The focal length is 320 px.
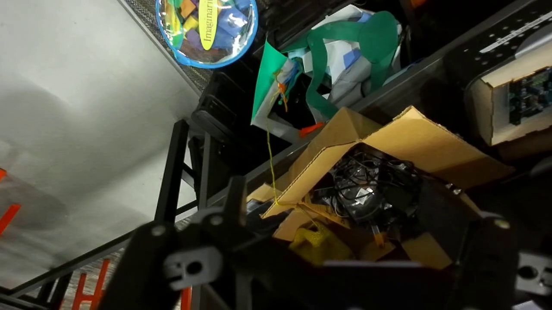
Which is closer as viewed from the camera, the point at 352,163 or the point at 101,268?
the point at 352,163

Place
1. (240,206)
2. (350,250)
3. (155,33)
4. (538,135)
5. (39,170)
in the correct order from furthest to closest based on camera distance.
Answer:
1. (39,170)
2. (155,33)
3. (350,250)
4. (538,135)
5. (240,206)

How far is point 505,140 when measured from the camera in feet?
1.885

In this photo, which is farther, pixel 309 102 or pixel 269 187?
pixel 309 102

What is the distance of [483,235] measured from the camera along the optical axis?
108 millimetres

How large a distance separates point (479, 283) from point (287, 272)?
0.156 feet

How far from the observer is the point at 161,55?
1.323m

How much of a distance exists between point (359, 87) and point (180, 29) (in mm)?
578

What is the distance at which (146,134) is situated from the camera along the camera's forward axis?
1.561 meters

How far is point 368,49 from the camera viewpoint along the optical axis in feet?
2.740

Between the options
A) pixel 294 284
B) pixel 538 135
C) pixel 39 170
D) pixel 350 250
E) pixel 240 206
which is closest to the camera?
pixel 294 284

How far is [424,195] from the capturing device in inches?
6.16

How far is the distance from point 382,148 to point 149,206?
165.7 centimetres

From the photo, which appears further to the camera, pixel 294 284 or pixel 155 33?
pixel 155 33

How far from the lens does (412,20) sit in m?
0.817

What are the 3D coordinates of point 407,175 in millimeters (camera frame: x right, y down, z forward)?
(271, 42, 656)

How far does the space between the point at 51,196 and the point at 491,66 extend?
2.052 metres

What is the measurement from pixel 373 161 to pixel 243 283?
0.583 meters

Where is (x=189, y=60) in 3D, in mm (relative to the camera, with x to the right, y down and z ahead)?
(-275, -299, 1002)

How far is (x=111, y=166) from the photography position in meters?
1.661

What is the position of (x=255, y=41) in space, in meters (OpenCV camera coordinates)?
(-0.073, -0.390, 1.089)

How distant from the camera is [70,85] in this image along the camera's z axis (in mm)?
1356

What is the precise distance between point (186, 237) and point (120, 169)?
176.2 cm
